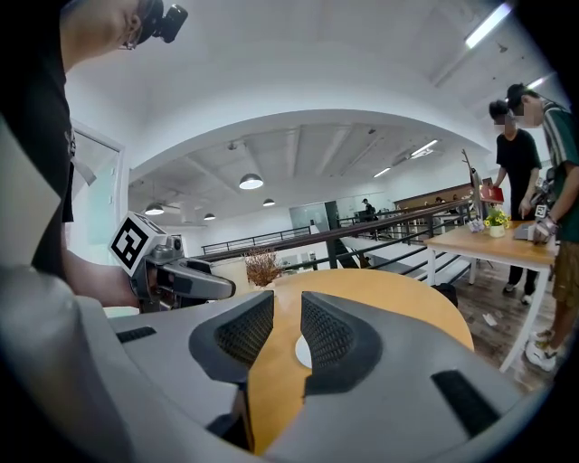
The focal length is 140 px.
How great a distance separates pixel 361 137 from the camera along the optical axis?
12.312ft

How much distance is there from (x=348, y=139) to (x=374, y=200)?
4.11 meters

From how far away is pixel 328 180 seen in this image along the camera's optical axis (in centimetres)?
659.0

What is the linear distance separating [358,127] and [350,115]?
2.97m

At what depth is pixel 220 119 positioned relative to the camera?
1.09 metres

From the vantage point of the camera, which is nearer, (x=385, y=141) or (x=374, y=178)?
(x=385, y=141)

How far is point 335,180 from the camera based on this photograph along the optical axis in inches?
259.57

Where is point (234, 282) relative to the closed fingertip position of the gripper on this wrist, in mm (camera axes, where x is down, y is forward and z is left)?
(30, 85, 74)

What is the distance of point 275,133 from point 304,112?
104.74 inches

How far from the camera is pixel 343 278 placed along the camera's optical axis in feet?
2.36

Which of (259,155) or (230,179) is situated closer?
(259,155)

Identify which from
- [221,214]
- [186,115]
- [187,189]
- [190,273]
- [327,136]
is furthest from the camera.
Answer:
[221,214]

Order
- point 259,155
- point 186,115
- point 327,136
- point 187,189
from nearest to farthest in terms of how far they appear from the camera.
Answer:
point 186,115, point 327,136, point 259,155, point 187,189

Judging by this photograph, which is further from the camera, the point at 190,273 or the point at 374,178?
the point at 374,178

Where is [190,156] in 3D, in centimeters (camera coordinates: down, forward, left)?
(-193.1, 302.4, 266.1)

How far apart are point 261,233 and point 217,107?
18.970 feet

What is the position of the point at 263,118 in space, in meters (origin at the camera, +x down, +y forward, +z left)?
(-1.073, 1.132, 0.241)

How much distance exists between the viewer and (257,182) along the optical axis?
2.86 m

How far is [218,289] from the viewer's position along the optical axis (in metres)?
0.16

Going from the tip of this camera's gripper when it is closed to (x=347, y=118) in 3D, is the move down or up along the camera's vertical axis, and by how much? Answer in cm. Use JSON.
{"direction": "up", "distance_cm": 130.6}

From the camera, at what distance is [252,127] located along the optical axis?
1222mm

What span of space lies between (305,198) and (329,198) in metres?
1.24

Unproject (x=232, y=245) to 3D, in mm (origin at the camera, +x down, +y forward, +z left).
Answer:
(898, 6591, 2781)

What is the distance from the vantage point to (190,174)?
152.99 inches

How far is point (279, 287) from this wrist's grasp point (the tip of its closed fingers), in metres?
0.71

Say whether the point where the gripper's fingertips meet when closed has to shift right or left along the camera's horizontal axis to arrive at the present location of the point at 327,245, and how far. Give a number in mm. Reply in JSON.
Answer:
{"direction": "right", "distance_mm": 331}

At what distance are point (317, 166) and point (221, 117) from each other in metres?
5.37
